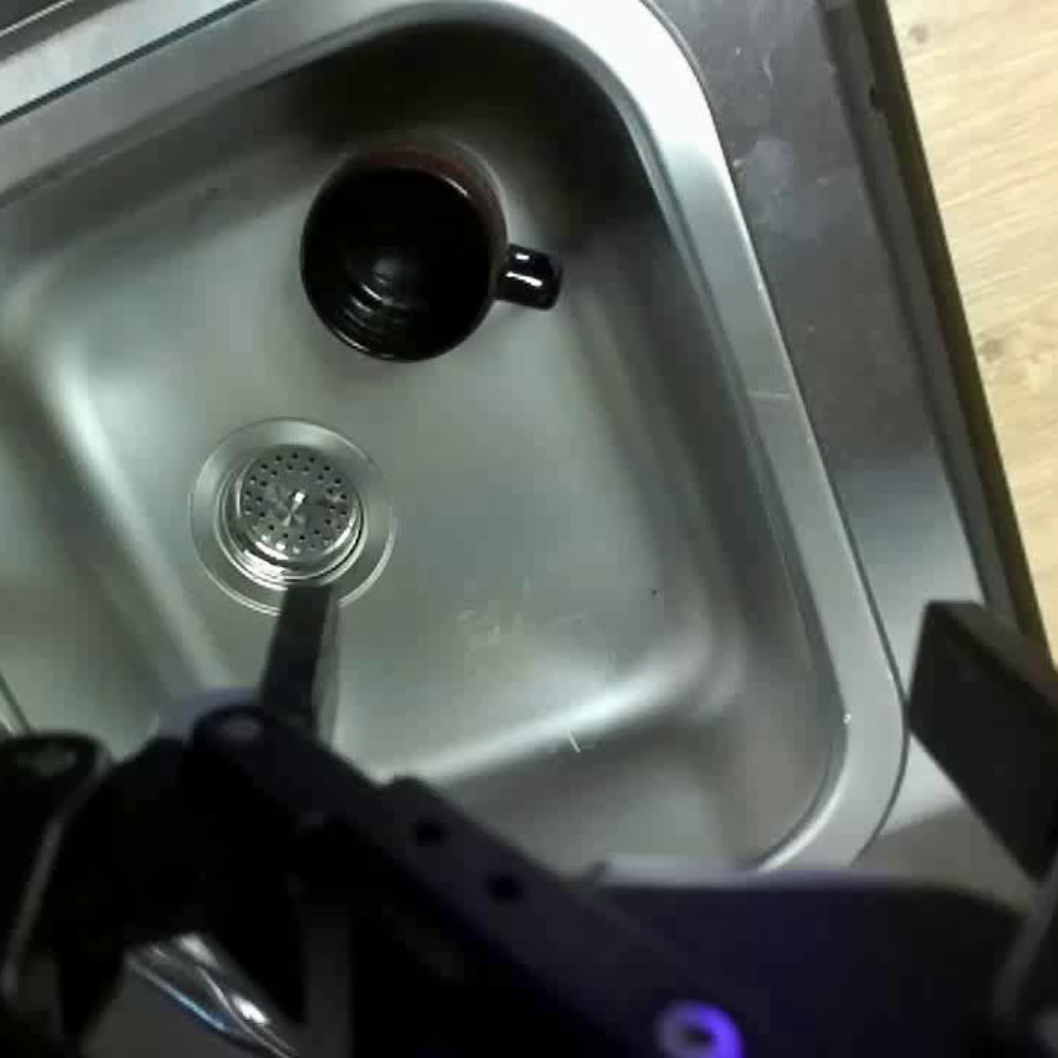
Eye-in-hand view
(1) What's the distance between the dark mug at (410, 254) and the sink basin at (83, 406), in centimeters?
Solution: Roughly 24.1 centimetres.
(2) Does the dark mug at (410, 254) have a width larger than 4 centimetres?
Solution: Yes.
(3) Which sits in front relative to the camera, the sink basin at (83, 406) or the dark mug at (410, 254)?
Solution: The dark mug.
